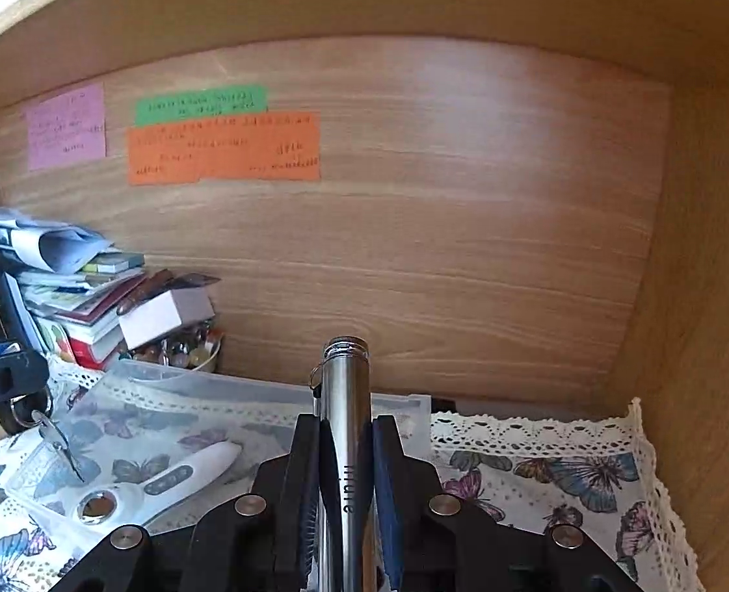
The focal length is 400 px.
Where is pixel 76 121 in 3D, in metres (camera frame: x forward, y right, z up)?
(0.331, -0.313, 0.204)

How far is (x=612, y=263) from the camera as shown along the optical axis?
0.325m

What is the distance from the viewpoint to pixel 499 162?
1.023 ft

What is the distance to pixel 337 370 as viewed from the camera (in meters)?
0.123

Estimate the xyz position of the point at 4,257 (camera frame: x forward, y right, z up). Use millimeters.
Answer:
(270, -342, 48)

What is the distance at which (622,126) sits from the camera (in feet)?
0.901

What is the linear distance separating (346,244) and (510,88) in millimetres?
201

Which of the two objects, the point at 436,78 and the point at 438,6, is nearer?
the point at 438,6

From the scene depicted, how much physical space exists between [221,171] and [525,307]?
31.0 centimetres

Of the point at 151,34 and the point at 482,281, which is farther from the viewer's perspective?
the point at 482,281

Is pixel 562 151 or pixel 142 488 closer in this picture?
pixel 142 488

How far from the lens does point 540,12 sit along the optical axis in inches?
7.46

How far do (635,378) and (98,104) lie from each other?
601mm

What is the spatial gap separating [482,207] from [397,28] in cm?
16.5

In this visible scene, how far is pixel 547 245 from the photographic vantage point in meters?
0.332

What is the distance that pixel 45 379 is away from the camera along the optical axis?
130mm

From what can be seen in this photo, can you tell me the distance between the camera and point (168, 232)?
0.379 metres

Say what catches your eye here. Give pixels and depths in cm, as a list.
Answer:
- butterfly cloth (567,479): 28.0 cm
- steel tube (347,486): 10.2 cm
